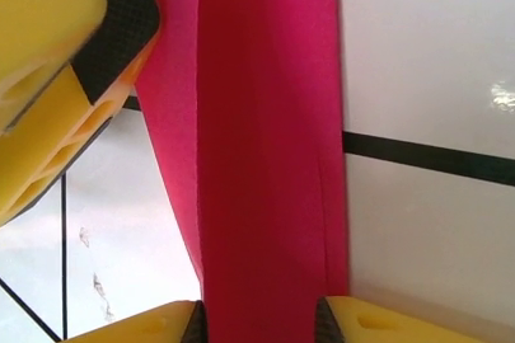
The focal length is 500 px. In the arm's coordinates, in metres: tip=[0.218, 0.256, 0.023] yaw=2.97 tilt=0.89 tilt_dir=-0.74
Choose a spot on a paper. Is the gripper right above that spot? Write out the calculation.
Paper: at (263, 85)
Spot straight below the gripper: (294, 311)
Offset right in the image ≈ -0.005 m
Offset up in the image ≈ 0.045 m
Image right, in the arm's axes = (cos(yaw), sin(yaw)) = (cos(2.97), sin(2.97)) = (-0.985, 0.171)
Image up, in the arm's axes = (-sin(yaw), cos(yaw)) = (-0.171, -0.985)
Move = offset right · image right + offset up · image up = -0.005 · (-0.985, 0.171) + 0.045 · (-0.171, -0.985) = (-0.003, -0.045) m
Goal = tip + move = (0.218, 0.256) + (-0.003, -0.045) = (0.215, 0.211) m
Length of the move = √((-0.003)² + (-0.045)²) = 0.045 m
Lined up (within 0.02 m)? 0.045 ≥ 0.02, so no
